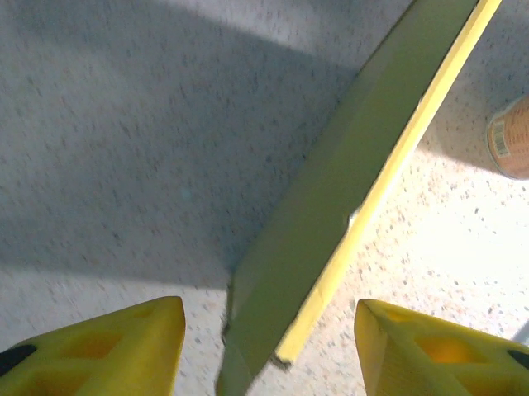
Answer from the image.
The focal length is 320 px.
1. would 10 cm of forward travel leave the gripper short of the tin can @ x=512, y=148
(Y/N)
Y
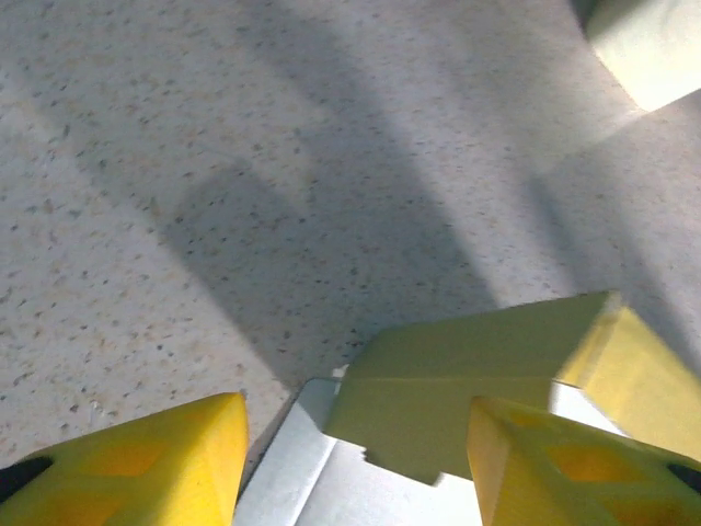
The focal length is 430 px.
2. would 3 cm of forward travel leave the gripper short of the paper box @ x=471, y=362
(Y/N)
Y
